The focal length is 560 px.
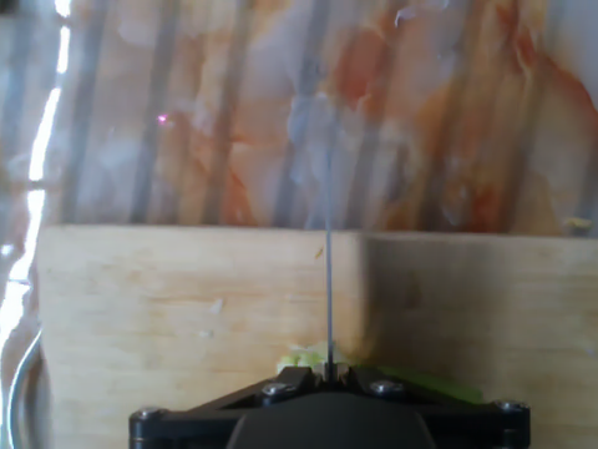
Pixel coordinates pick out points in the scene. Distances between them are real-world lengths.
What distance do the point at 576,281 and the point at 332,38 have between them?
179 millimetres

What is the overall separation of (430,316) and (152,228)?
0.15 metres

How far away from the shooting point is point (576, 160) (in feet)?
0.94

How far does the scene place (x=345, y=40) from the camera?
298 millimetres

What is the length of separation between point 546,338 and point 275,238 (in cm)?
15.0

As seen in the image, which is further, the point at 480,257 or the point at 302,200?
the point at 302,200

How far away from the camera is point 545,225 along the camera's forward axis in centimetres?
29.4

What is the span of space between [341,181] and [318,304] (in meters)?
0.07

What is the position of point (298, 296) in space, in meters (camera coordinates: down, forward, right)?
(0.038, 0.299, 0.000)

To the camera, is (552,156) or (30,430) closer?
(552,156)

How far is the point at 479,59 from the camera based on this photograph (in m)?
0.29

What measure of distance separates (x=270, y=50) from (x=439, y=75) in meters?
0.09

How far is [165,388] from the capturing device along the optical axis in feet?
1.03

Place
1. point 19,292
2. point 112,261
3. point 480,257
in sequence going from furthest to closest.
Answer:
1. point 19,292
2. point 112,261
3. point 480,257

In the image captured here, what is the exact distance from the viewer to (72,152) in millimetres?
325

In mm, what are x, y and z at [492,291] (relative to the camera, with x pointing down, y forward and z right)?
(35, 285, 100)

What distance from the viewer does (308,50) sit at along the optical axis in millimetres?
301

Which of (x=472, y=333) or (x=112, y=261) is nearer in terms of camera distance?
(x=472, y=333)

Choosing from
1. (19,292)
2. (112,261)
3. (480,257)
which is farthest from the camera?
(19,292)

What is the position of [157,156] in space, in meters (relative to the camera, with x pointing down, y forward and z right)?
(-0.038, 0.319, -0.078)

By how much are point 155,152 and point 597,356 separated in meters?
0.26

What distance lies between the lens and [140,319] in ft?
1.02

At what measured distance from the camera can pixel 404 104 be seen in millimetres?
297
